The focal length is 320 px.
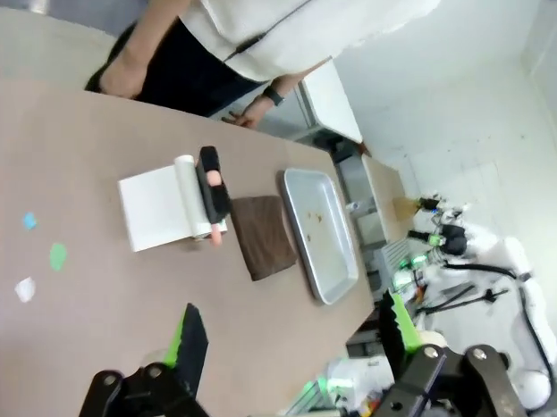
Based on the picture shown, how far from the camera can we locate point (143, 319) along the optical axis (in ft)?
1.264

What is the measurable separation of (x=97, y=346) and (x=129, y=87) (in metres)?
0.468

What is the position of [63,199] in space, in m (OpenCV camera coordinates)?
(-0.266, -0.014, 0.338)

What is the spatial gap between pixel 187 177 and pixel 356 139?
4.755ft

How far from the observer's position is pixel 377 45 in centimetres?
289.4

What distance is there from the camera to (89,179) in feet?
1.246

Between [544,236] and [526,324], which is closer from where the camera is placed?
[526,324]

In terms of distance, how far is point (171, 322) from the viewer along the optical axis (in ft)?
1.375

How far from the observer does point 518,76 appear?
2.979 m

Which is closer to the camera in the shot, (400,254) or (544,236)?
(400,254)

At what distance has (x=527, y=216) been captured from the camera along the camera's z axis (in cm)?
296.5

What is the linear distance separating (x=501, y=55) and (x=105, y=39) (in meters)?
3.986

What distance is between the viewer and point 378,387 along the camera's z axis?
878 mm

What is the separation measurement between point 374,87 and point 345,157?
3.251 ft

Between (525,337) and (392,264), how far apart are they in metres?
1.606

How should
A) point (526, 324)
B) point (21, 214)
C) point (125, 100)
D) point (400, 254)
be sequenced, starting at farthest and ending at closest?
point (400, 254)
point (526, 324)
point (125, 100)
point (21, 214)

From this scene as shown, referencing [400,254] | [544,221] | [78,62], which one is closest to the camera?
[78,62]

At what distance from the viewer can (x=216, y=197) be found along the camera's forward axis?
359 millimetres

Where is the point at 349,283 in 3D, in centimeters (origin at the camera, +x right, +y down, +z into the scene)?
(21.1, 22.3, 92.8)

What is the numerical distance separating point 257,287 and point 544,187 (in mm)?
3841

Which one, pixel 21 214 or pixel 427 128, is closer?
pixel 21 214

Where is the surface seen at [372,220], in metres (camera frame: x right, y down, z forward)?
(1.082, 0.128, 3.611)

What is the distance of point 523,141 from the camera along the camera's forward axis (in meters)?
2.992
